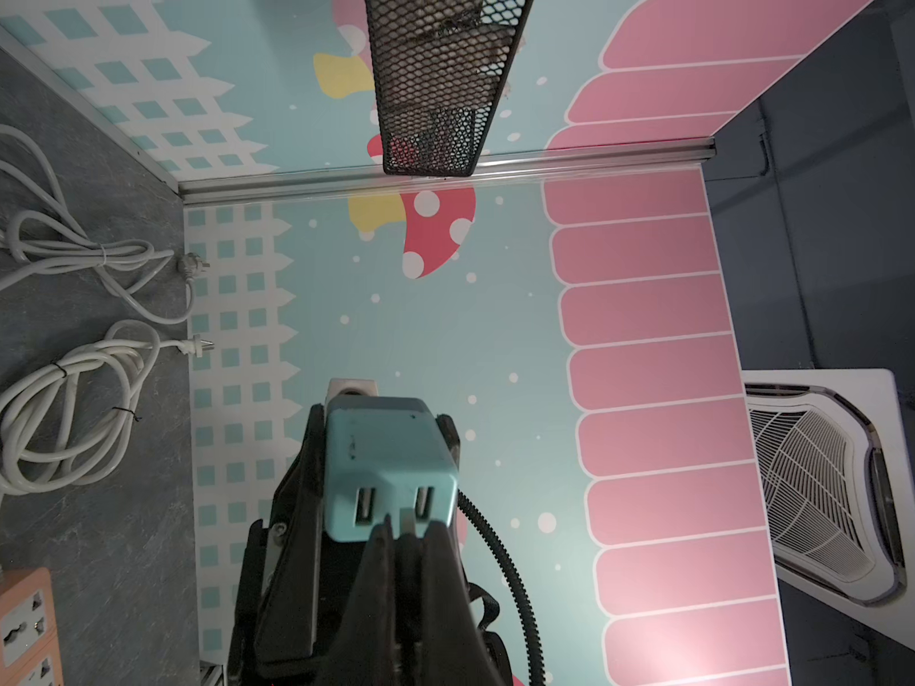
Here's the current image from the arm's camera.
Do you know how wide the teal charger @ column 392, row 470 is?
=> 4.1 cm
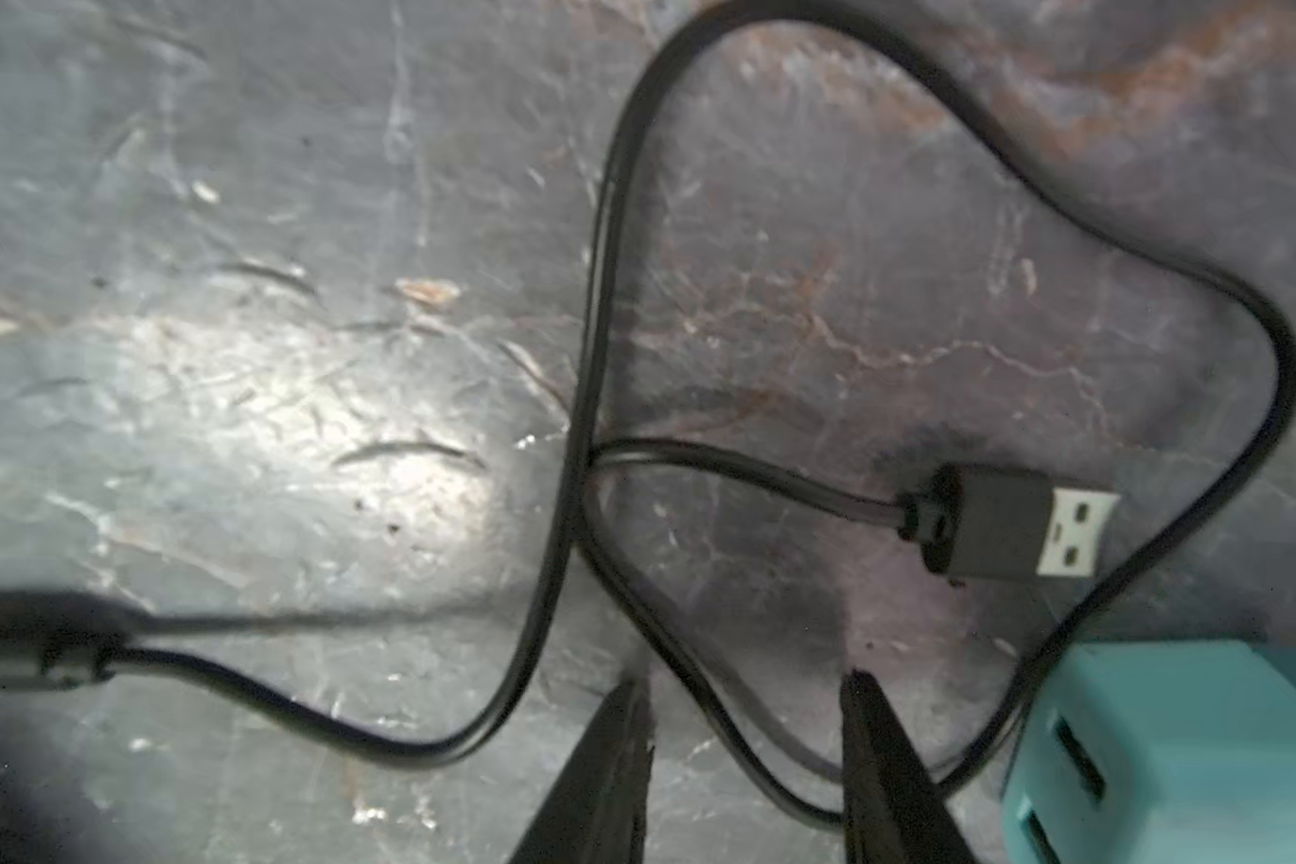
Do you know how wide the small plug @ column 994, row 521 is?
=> 1.6 cm
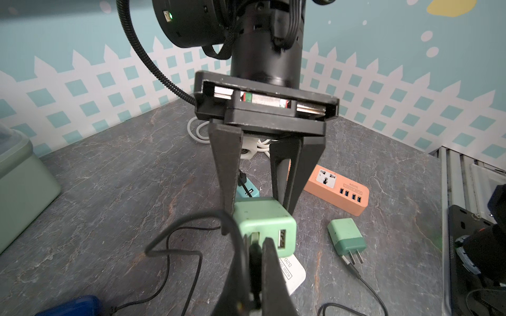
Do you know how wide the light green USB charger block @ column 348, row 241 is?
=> 4.4 cm
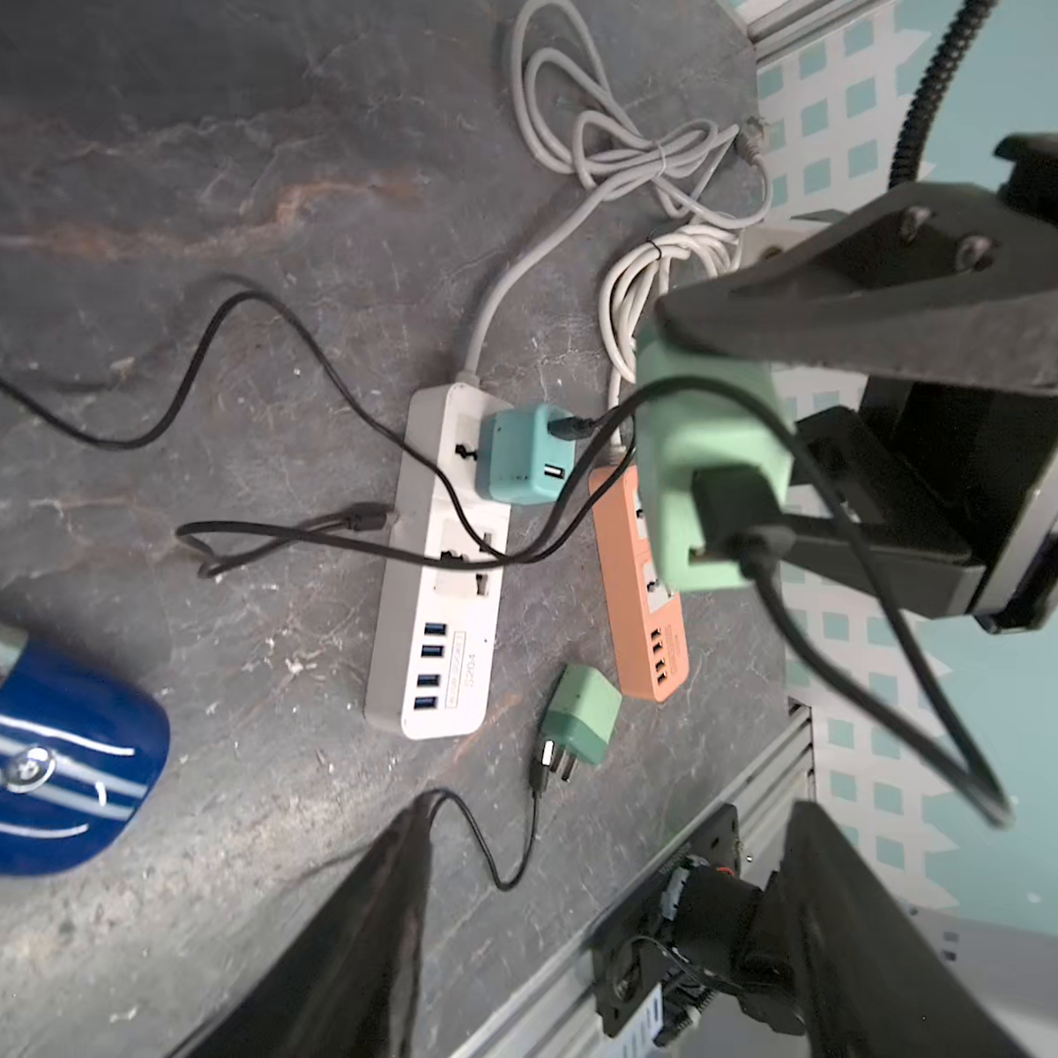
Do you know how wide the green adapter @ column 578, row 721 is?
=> 4.4 cm
